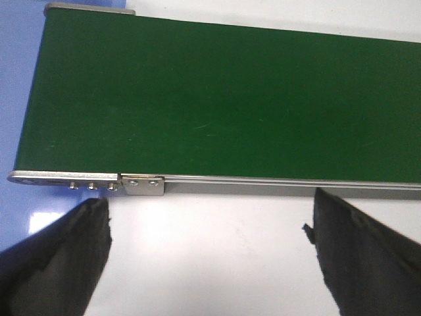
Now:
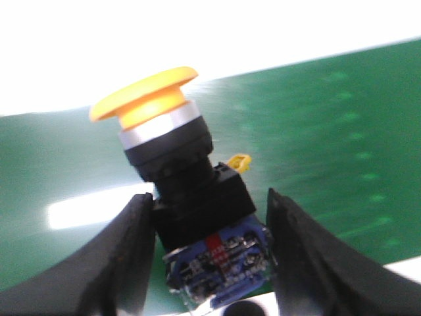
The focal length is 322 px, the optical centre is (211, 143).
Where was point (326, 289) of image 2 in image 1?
on the gripper
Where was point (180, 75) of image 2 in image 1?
out of view
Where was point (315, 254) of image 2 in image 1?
on the gripper
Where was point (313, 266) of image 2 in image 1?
on the gripper
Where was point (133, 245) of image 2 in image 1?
on the gripper
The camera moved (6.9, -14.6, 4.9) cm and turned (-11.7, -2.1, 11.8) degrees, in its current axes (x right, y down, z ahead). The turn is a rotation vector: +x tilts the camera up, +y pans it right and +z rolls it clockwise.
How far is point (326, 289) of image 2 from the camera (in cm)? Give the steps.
Match in image 1: it moves with the camera, so can't triangulate
Depth ~ 7.3 cm
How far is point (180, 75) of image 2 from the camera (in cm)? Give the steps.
Match in image 1: out of view, so can't triangulate
Depth ~ 10.8 cm
